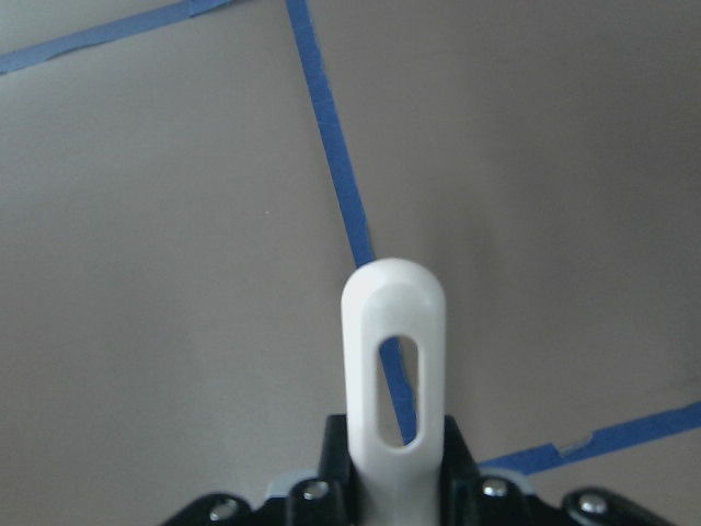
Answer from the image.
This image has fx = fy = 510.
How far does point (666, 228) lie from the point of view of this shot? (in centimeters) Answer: 21.9 cm.
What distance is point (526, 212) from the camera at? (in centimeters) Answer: 22.3 cm.
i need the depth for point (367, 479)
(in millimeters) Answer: 131 mm.
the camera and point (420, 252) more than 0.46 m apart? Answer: No.
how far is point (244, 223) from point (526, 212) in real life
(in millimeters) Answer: 125 mm.
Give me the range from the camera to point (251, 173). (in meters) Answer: 0.233 m.
